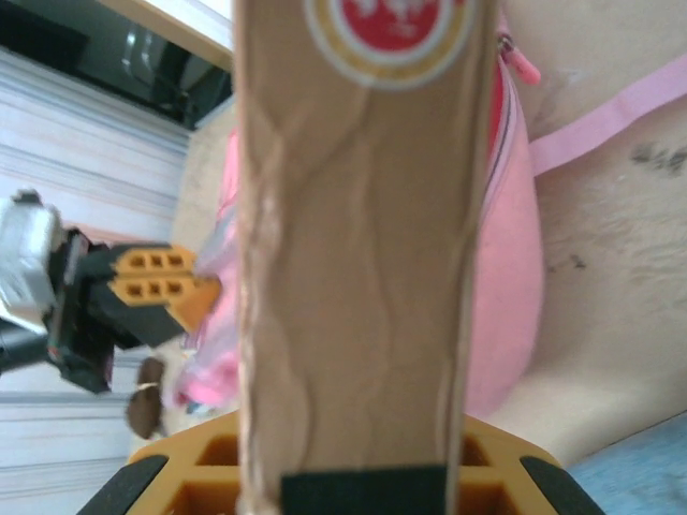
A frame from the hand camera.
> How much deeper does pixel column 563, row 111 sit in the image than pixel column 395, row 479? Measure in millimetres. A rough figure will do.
238
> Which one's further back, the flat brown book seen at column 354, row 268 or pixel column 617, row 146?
pixel column 617, row 146
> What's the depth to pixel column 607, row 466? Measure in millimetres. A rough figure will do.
202
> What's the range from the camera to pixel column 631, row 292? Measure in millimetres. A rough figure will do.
238
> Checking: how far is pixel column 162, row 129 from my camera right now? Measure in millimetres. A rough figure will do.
878
